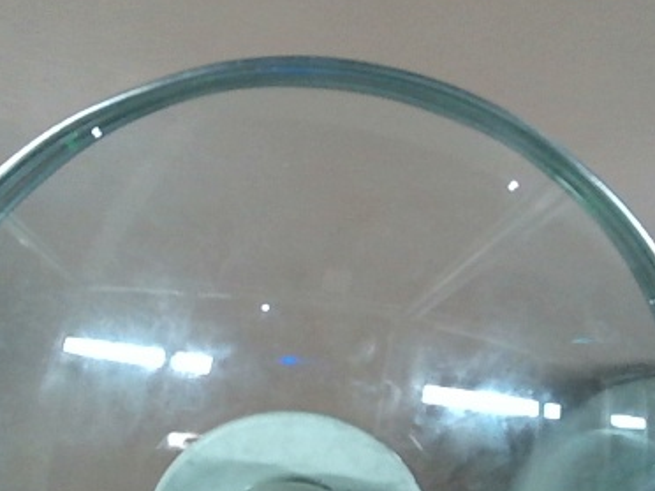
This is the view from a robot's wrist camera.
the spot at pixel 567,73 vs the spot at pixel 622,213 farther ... the spot at pixel 567,73
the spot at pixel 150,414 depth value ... 0.212m
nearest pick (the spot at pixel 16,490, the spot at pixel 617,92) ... the spot at pixel 16,490
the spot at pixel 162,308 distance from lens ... 0.217m
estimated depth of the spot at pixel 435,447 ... 0.220m
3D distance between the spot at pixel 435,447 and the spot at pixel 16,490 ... 0.134m
